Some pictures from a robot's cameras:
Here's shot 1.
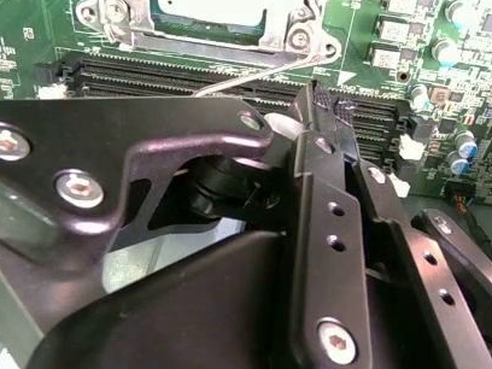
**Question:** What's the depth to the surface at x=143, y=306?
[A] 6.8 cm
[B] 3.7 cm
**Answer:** A

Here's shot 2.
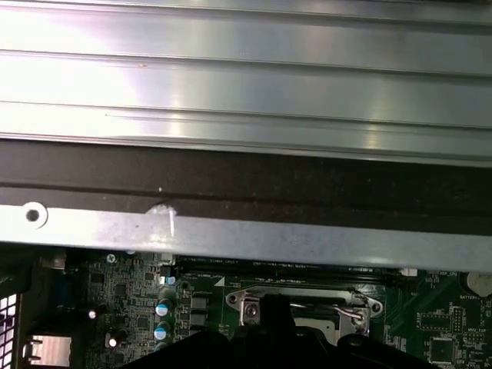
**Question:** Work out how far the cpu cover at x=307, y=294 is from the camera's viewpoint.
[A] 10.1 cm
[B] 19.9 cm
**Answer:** B

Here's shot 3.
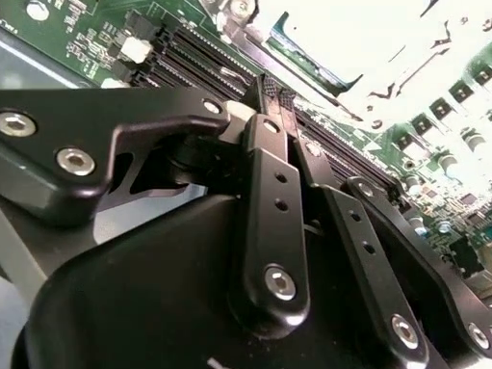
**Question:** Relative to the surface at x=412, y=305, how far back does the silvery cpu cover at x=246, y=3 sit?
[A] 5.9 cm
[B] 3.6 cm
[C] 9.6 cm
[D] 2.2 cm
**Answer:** B

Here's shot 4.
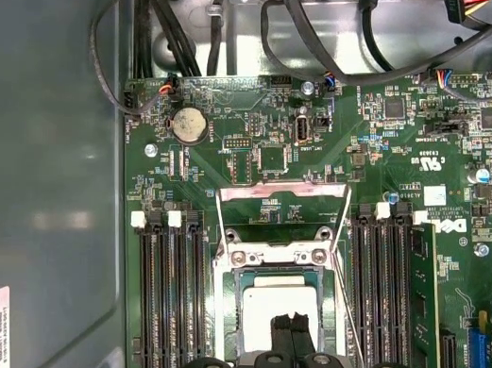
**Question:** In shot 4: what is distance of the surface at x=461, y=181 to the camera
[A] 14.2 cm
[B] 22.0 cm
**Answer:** B

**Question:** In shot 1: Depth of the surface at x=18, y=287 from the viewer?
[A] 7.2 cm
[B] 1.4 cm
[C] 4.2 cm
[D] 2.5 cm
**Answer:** A

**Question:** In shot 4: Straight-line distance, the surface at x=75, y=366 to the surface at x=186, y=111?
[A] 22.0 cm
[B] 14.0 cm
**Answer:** B

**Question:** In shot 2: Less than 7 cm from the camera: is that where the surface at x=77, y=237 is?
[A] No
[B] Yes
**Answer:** B

